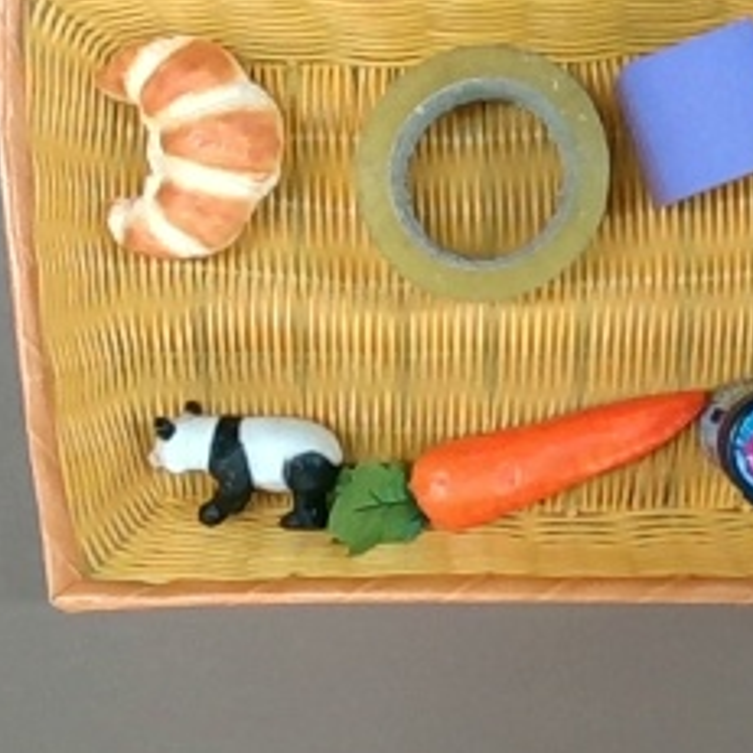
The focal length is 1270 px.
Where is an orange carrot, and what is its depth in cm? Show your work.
Location: (487, 477)
Endpoints: (416, 499), (707, 402)
Size in the image = sqrt((707 - 416)**2 + (499 - 402)**2) = 307 px
Physical size ~ 14.4 cm
Distance from the camera = focal length * physical size / size in the image = 1270 * 14.4 / 307 = 59.6 cm
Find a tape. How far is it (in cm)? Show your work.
Location: (471, 76)
Endpoints: (356, 172), (607, 172)
Size in the image = 607 - 356 = 251 px
Physical size ~ 11.0 cm
Distance from the camera = focal length * physical size / size in the image = 1270 * 11.0 / 251 = 55.7 cm
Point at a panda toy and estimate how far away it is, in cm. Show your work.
Location: (246, 451)
Endpoints: (150, 459), (334, 482)
Size in the image = sqrt((334 - 150)**2 + (482 - 459)**2) = 185 px
Physical size ~ 8.9 cm
Distance from the camera = focal length * physical size / size in the image = 1270 * 8.9 / 185 = 61.1 cm
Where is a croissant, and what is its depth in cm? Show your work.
Location: (210, 125)
Endpoints: (186, 36), (201, 257)
Size in the image = sqrt((201 - 186)**2 + (257 - 36)**2) = 222 px
Physical size ~ 9.8 cm
Distance from the camera = focal length * physical size / size in the image = 1270 * 9.8 / 222 = 56.1 cm
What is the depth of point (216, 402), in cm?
61.8
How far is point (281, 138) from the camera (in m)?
0.57
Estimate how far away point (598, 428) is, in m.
0.59
